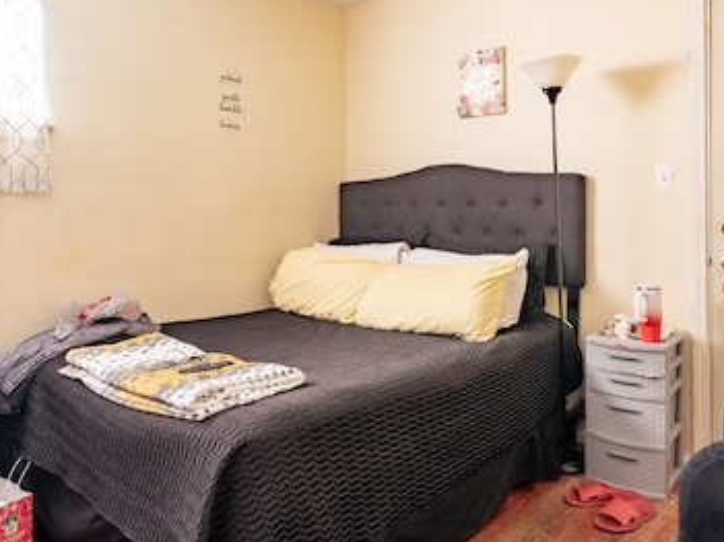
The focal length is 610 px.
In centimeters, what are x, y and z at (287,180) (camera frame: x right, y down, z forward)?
(-43, -54, 350)

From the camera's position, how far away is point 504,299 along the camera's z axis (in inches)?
102

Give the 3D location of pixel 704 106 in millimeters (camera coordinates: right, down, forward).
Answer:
(1480, -717, 2557)

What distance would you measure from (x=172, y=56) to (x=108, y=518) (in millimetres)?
2076

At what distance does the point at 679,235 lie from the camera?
2685 mm

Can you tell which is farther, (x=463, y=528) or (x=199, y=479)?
(x=463, y=528)

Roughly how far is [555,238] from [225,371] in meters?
1.78

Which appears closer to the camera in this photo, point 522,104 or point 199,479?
point 199,479

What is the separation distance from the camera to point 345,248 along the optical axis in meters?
3.43

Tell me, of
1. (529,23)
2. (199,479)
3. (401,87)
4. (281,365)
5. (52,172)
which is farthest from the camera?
(401,87)

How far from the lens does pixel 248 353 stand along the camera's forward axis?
2349mm

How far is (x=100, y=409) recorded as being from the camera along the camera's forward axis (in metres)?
1.86

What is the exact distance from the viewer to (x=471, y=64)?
323 centimetres

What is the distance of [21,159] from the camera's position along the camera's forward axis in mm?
2385

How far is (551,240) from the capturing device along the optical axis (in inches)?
116

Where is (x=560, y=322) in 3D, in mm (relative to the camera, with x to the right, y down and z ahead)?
(934, 236, 2874)

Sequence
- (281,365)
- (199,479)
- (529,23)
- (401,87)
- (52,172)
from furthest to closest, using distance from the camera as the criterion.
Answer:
(401,87), (529,23), (52,172), (281,365), (199,479)

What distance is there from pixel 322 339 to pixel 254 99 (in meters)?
1.47

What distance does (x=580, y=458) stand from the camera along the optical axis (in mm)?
2897

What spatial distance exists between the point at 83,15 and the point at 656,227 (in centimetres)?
272

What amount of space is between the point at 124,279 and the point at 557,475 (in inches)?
84.2

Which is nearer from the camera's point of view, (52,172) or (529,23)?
(52,172)

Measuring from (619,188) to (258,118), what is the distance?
75.2 inches
